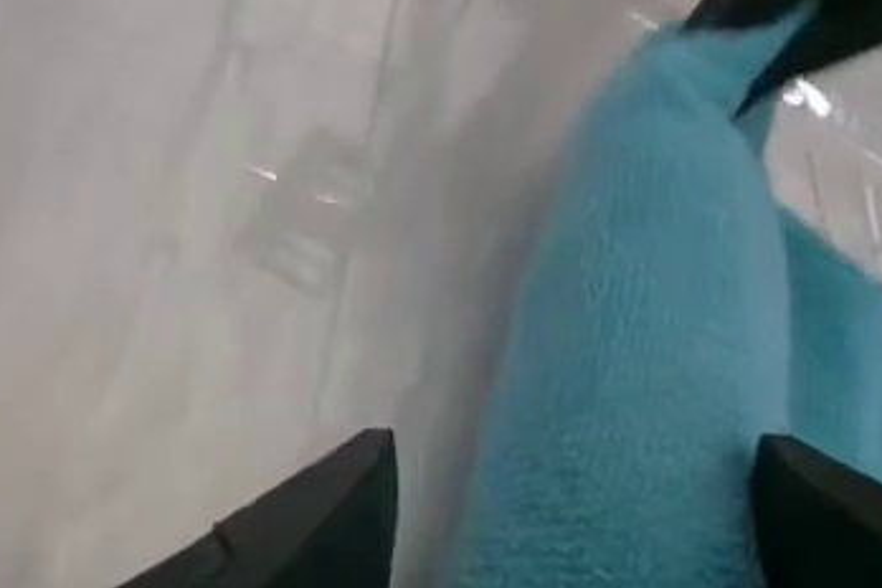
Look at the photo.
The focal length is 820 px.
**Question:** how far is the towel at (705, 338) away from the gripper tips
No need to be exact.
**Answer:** 1 inch.

